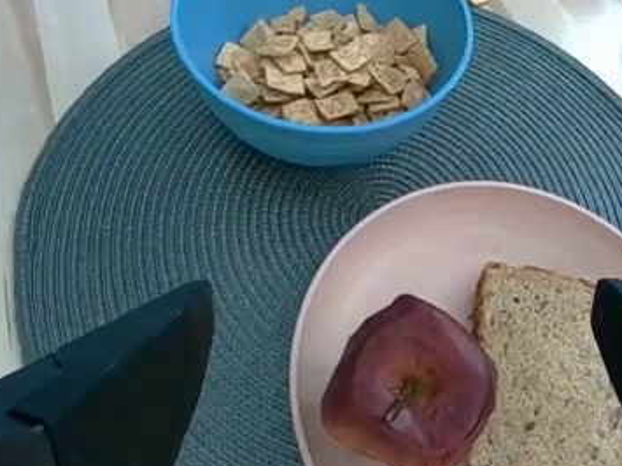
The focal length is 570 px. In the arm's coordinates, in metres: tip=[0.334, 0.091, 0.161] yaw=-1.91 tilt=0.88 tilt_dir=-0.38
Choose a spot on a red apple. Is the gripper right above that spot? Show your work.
Red apple: at (407, 388)
Spot straight below the gripper: (385, 409)
Gap right in the image ~ 0.008 m
Gap up in the image ~ 0.008 m
Image right, in the arm's axes = (cos(yaw), sin(yaw)) = (cos(-1.91), sin(-1.91)) = (-0.333, -0.943)
Image up, in the arm's axes = (-sin(yaw), cos(yaw)) = (0.943, -0.333)
Move = gap right * image right + gap up * image up = 0.008 * (-0.333, -0.943) + 0.008 * (0.943, -0.333) = (0.005, -0.010) m
New position = tip + move = (0.334, 0.091) + (0.005, -0.010) = (0.339, 0.081) m
Length of the move = sqrt(0.005**2 + (-0.010)**2) = 0.011 m
Lined up (within 0.02 m)? 0.011 < 0.02, so yes
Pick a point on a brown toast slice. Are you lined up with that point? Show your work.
Brown toast slice: at (556, 379)
Spot straight below the gripper: (385, 409)
Gap right in the image ~ 0.082 m
Gap up in the image ~ 0.026 m
Image right, in the arm's axes = (cos(yaw), sin(yaw)) = (cos(-1.91), sin(-1.91)) = (-0.333, -0.943)
Image up, in the arm's axes = (-sin(yaw), cos(yaw)) = (0.943, -0.333)
Move = gap right * image right + gap up * image up = 0.082 * (-0.333, -0.943) + 0.026 * (0.943, -0.333) = (-0.003, -0.086) m
New position = tip + move = (0.334, 0.091) + (-0.003, -0.086) = (0.331, 0.005) m
Length of the move = sqrt((-0.003)**2 + (-0.086)**2) = 0.086 m
Lined up (within 0.02 m)? 0.086 >= 0.02, so no
